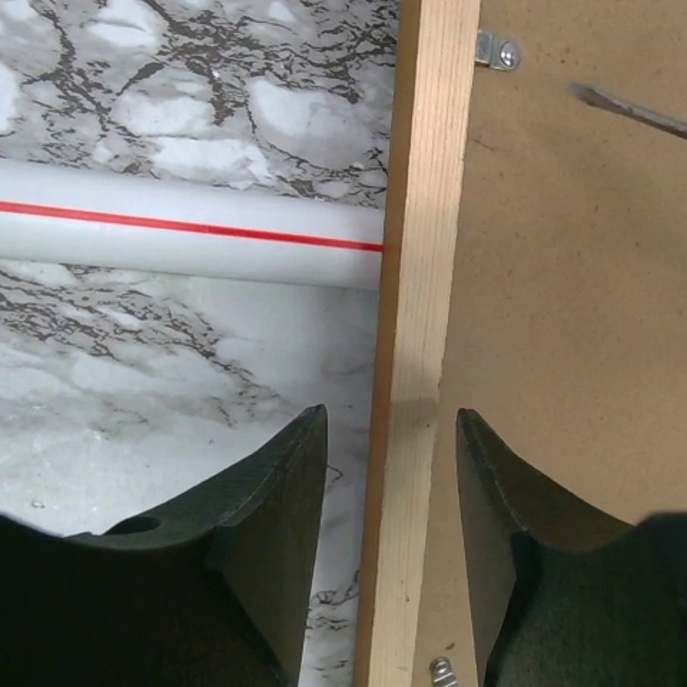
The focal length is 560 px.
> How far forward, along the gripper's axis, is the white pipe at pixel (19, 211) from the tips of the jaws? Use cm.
3.1 centimeters
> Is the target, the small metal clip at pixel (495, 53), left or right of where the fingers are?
right
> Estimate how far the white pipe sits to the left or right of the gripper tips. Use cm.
9.0 centimeters left
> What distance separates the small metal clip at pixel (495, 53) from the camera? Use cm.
14.8 centimeters
